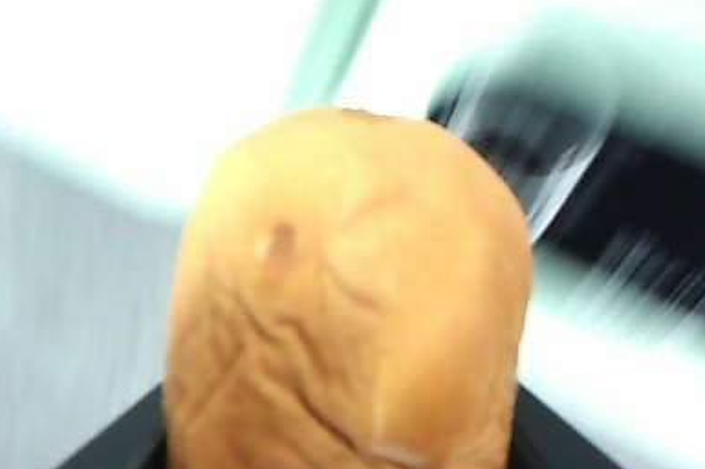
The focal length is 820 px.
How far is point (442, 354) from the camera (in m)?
0.092
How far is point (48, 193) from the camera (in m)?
0.298
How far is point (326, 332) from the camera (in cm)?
9.2
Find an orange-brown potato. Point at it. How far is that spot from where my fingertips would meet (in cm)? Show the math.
Where the fingertips would meet: pixel (334, 393), depth ~ 12.3 cm
Orange-brown potato: pixel (356, 272), depth ~ 9.3 cm
Ahead = object depth - fingertip depth = 9.3 - 12.3 = -3.0 cm
Right of the fingertips ~ 0.2 cm
Down from the fingertips ~ -2.1 cm
Straight-line distance = sqrt(ahead**2 + right**2 + down**2) = sqrt((-3.0)**2 + 0.2**2 + (-2.1)**2) = 3.7 cm
